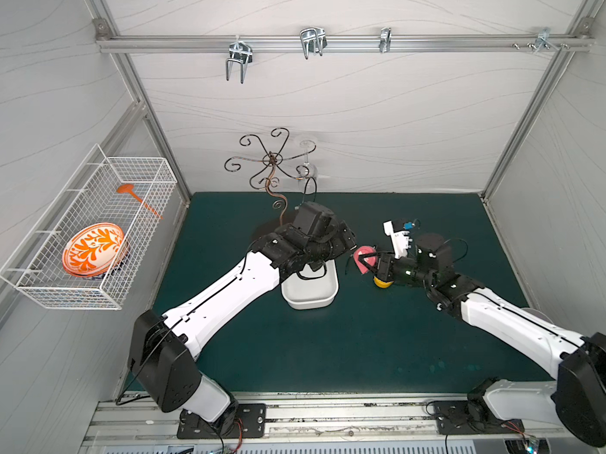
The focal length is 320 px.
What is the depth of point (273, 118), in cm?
102.1
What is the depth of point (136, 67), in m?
0.882
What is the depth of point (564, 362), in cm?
43.6
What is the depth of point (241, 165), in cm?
85.4
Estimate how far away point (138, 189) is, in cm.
80.2
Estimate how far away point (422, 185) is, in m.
1.233
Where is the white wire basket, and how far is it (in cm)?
(88, 253), 64.3 cm
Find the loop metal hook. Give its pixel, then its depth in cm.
(313, 39), 78.1 cm
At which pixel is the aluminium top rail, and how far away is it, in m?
(225, 43), 0.795 m
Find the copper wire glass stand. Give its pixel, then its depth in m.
(274, 161), 0.882 m
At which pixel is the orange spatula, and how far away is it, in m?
(127, 188), 0.794 m
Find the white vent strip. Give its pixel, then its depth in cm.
(113, 453), 70.6 cm
